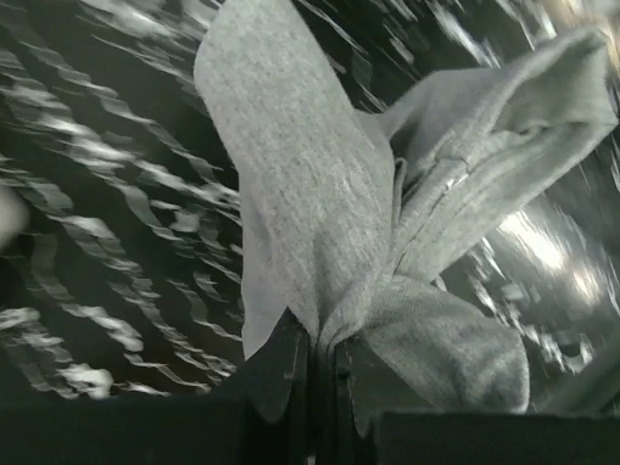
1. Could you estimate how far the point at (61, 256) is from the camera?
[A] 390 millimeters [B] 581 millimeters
[A]
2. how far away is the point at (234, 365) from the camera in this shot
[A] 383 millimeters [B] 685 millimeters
[A]
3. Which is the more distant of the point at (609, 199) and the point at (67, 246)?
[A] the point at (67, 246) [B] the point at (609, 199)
[A]
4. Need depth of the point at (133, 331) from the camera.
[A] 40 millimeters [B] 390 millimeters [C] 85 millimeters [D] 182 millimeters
[B]
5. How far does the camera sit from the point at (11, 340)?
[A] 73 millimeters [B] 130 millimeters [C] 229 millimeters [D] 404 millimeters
[D]
